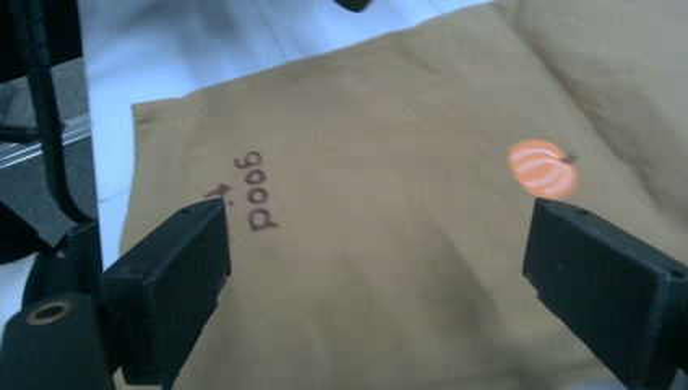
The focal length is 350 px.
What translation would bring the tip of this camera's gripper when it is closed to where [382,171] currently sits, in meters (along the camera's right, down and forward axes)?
(0.008, -0.017, 0.042)

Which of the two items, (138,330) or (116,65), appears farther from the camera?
(116,65)

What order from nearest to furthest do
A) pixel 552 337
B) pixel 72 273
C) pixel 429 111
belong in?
pixel 552 337 → pixel 429 111 → pixel 72 273

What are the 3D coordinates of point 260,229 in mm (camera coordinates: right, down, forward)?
(-34, 15, 147)

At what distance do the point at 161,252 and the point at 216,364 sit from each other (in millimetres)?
74

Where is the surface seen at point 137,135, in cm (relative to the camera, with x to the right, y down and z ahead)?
(-10.3, -2.9, 17.5)

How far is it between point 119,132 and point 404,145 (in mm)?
142

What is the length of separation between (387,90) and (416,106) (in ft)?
0.06

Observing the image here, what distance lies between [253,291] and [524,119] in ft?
0.45

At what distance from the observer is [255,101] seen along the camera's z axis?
18.0 cm

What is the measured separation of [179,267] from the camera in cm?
7.0

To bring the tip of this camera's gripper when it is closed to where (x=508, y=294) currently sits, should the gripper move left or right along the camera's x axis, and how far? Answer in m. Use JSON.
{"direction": "right", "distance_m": 0.049}

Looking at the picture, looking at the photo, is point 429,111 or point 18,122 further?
point 18,122

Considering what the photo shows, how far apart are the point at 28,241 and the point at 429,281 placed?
1.282 feet

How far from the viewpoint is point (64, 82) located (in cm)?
111.2

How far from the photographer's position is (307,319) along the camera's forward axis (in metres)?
0.13

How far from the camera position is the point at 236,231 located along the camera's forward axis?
0.483 ft

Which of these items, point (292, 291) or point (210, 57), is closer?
point (292, 291)

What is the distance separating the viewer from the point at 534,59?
17.3cm

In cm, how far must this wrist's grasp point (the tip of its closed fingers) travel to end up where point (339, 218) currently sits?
3.5

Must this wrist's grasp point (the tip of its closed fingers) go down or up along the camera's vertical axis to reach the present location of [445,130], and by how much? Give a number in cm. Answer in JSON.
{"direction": "up", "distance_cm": 3.5}

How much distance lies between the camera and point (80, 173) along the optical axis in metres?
0.95

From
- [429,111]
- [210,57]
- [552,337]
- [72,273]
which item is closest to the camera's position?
[552,337]

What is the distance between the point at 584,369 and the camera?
107 millimetres

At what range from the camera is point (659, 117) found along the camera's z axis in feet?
0.47

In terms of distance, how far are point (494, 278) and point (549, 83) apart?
0.10 metres

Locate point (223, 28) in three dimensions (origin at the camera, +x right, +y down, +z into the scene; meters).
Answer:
(-0.071, -0.098, 0.208)
